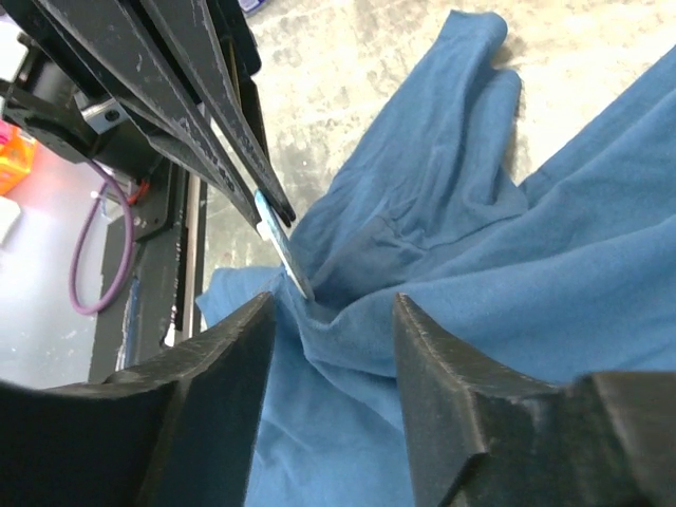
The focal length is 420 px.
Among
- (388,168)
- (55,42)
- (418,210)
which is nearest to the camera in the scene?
(55,42)

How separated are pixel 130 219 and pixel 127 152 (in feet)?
0.22

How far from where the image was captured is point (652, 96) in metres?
0.22

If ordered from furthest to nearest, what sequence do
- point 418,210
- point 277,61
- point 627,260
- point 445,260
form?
point 277,61 → point 418,210 → point 445,260 → point 627,260

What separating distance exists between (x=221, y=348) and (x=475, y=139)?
0.21 m

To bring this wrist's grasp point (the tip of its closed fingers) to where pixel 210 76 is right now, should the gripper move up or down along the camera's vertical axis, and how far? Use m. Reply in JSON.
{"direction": "up", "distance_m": 0.074}

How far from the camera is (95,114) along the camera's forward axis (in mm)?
172

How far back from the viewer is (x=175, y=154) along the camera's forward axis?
16.9 centimetres

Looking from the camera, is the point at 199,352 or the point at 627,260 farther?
the point at 627,260

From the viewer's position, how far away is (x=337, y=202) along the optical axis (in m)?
0.30

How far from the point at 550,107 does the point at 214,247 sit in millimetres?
284

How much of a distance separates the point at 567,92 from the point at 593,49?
31 millimetres

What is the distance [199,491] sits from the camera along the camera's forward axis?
78mm

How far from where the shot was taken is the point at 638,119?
0.710 ft

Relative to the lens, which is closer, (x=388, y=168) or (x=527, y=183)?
(x=527, y=183)

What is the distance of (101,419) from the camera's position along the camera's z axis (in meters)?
0.05

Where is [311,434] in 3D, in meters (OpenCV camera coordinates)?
(-0.021, 0.109, 0.246)

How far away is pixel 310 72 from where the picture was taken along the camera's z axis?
0.39 metres

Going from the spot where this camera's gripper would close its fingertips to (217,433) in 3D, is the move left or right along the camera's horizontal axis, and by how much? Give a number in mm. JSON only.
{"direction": "left", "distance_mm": 21}

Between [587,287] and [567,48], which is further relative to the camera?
[567,48]

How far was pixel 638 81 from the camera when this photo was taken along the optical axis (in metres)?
0.22

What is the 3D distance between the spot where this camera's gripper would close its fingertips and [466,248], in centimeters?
10.2

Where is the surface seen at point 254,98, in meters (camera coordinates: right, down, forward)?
(-0.040, -0.067, 0.181)

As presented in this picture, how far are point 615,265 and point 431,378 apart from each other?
0.13m

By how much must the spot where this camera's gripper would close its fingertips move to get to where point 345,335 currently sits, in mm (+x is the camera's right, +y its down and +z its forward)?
(5, 19, 37)

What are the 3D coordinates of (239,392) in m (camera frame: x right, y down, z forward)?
(-0.026, 0.034, 0.100)

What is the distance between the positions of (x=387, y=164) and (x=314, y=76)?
143 millimetres
